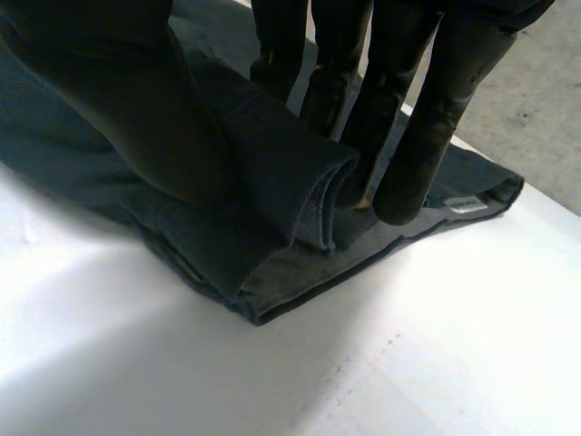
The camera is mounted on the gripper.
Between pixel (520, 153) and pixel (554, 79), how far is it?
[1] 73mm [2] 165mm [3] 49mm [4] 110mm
4
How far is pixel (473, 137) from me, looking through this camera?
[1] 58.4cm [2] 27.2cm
1
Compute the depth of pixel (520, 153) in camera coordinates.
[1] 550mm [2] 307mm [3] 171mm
1
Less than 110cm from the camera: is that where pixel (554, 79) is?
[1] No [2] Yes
2
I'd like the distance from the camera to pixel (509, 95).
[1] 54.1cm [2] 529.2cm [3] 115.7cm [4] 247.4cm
1
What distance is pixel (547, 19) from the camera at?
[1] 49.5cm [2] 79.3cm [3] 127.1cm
1
